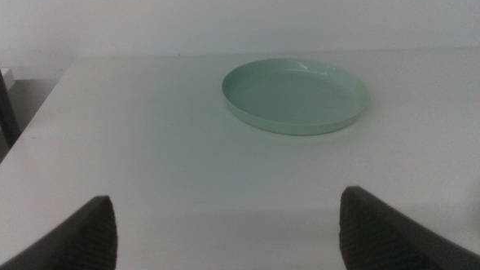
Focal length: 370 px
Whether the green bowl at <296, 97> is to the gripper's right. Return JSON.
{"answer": true}
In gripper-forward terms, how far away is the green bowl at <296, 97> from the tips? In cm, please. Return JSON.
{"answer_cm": 37.6}
